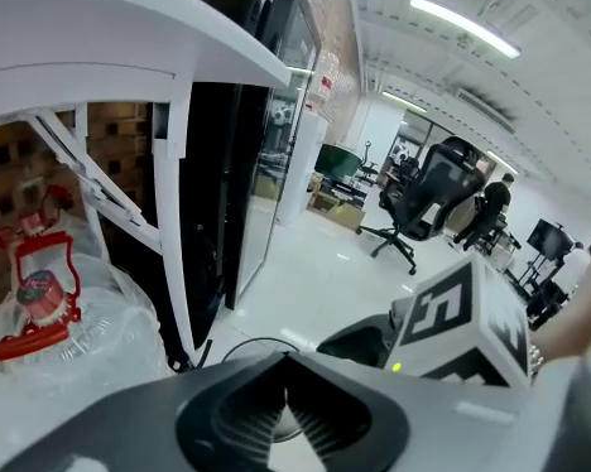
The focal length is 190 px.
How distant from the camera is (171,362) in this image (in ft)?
1.31

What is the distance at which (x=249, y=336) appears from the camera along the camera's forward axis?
0.67 m

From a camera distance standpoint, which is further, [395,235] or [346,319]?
[395,235]

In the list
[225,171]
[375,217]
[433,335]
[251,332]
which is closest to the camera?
[433,335]

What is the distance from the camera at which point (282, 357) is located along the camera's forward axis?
91 mm

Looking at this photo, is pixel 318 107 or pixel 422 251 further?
pixel 422 251

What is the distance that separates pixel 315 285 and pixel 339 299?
6.13 inches

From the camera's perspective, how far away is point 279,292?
0.92 m

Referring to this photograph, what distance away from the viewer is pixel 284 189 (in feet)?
4.71

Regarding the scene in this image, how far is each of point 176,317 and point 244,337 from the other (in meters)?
0.39

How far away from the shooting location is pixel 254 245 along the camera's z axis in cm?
73.0

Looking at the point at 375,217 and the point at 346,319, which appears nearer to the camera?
the point at 346,319

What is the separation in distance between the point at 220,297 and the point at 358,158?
2.42 meters

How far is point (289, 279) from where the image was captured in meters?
1.02

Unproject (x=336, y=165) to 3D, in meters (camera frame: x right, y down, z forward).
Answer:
(0.551, -0.943, 2.504)

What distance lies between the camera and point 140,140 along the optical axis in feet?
1.70

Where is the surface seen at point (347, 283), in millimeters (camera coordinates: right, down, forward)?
(335, 295, 1162)

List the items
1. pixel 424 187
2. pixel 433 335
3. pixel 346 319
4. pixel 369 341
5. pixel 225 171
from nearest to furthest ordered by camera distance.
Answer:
pixel 433 335 < pixel 369 341 < pixel 225 171 < pixel 346 319 < pixel 424 187

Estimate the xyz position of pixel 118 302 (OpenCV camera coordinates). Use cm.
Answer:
(-25.1, 8.8, 19.4)

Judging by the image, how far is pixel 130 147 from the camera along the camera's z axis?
1.618 feet

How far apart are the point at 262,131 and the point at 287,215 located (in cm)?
108.6

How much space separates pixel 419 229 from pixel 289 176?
1.07 metres

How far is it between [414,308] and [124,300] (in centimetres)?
34.3
